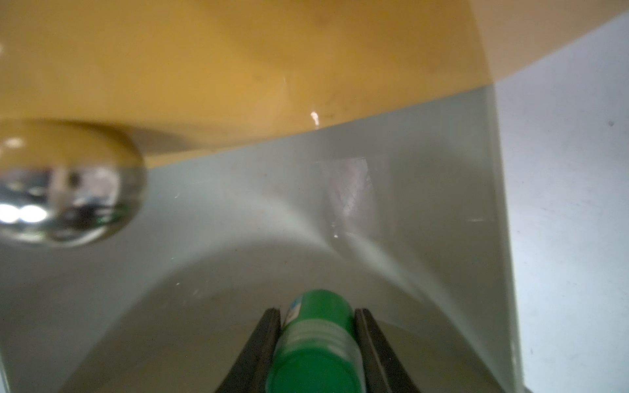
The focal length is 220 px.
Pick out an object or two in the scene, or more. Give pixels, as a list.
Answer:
- green paint can [316, 343]

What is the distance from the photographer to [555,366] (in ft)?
0.564

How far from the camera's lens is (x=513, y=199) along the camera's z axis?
0.536 ft

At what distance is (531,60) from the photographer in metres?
0.155

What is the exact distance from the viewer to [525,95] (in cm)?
15.7

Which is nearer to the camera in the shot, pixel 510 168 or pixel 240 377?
pixel 240 377

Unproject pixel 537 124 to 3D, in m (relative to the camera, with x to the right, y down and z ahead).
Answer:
(0.159, -0.046, 0.158)

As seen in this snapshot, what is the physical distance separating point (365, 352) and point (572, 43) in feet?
0.762

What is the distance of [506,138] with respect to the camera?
0.526ft

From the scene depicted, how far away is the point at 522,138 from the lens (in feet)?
0.523

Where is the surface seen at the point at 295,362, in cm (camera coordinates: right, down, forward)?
(-0.6, 4.6, 6.5)

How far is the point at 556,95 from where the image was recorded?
0.155 meters

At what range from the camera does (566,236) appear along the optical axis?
0.163 meters

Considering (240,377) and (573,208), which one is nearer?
(240,377)

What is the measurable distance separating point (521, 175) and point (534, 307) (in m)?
0.096

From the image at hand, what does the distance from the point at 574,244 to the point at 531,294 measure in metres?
0.046

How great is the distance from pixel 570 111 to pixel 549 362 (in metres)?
0.178
